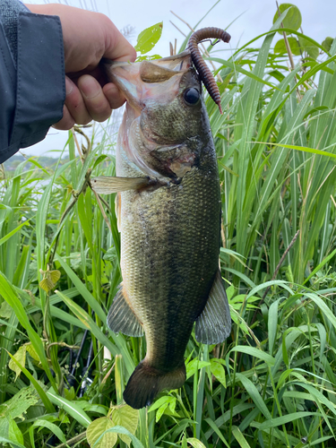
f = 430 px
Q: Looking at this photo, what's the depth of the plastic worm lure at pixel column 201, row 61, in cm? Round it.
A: Approximately 39cm
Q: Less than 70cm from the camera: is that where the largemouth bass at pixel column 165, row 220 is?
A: Yes
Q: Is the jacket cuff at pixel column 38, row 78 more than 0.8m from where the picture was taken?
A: No
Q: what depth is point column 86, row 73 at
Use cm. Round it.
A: Approximately 45cm
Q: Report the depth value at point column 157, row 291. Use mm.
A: Approximately 407mm
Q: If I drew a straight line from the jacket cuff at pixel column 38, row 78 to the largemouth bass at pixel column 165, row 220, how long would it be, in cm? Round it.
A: Approximately 17cm
